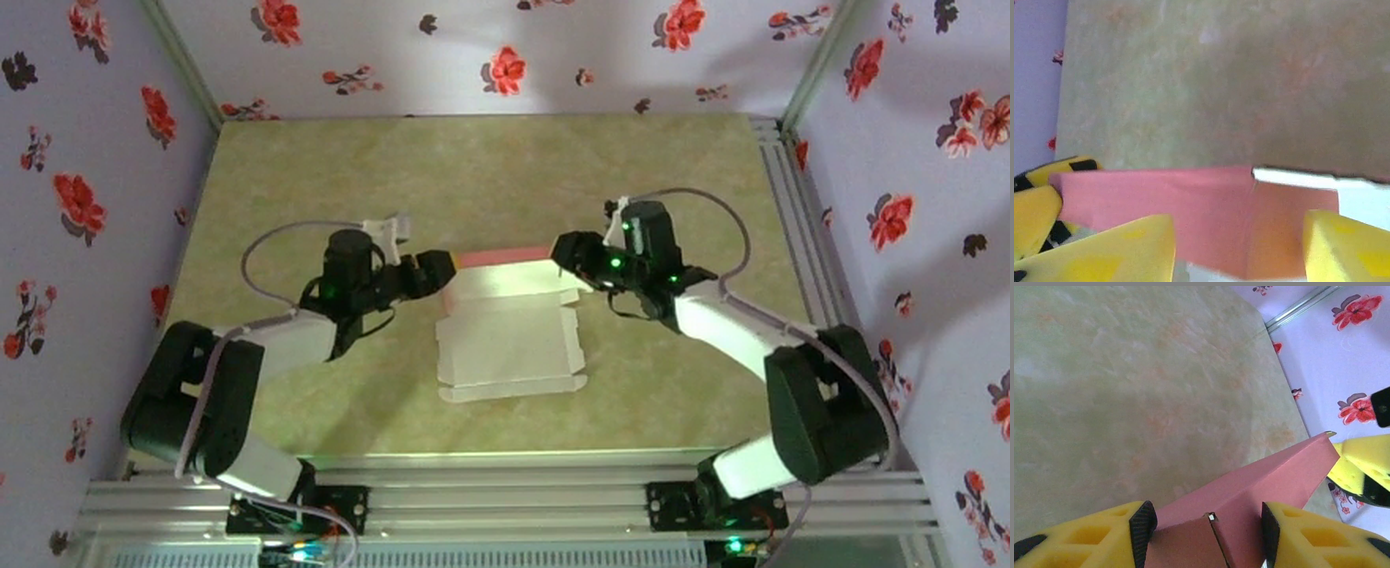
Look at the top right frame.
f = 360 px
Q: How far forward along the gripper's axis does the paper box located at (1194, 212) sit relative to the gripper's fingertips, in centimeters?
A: 1.7 cm.
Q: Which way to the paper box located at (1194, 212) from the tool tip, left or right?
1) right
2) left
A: 2)
